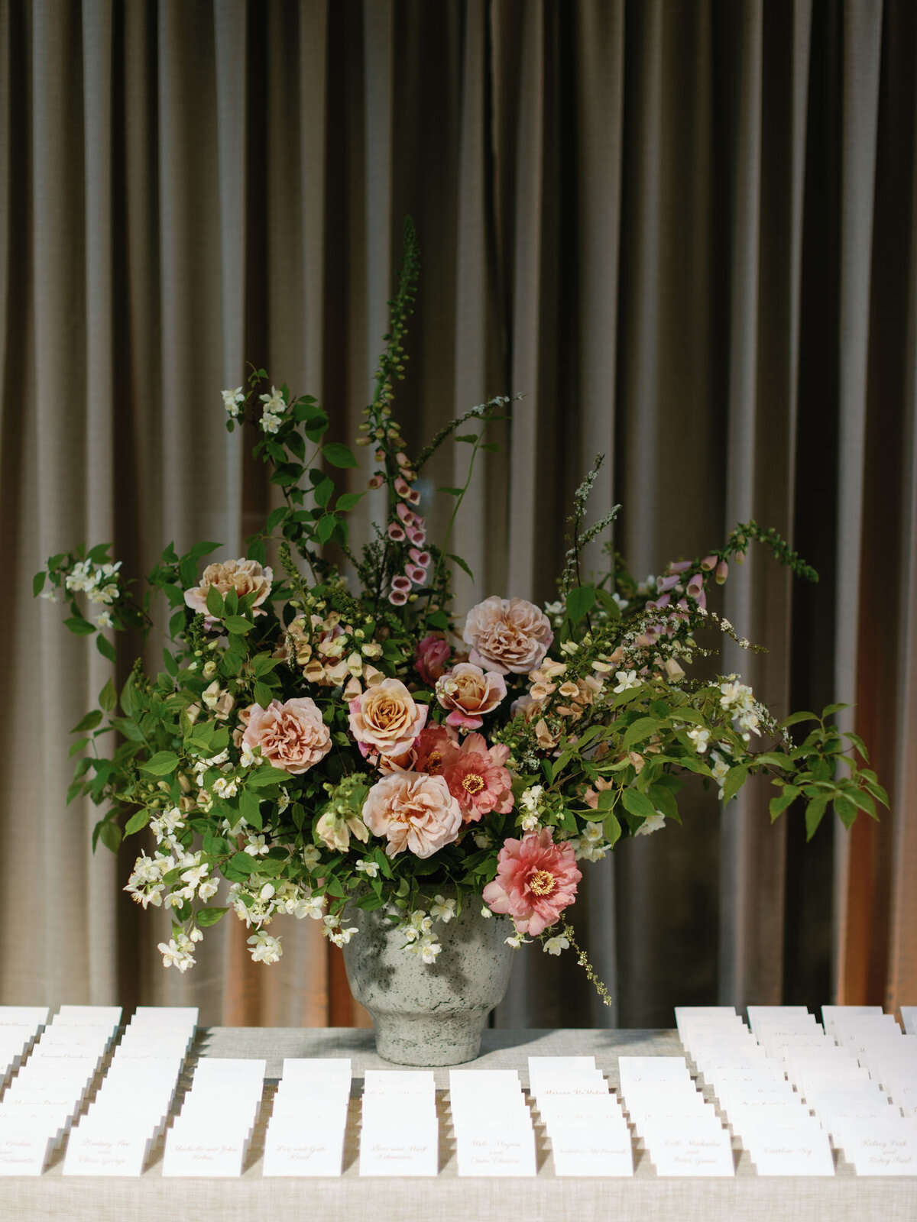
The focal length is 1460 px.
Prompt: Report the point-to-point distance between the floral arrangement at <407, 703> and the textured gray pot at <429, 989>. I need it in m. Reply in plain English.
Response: ~0.36 m

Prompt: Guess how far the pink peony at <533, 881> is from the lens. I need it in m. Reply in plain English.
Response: About 1.56 m from the camera.

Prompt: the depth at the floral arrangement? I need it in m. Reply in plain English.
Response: It's 1.56 m away.

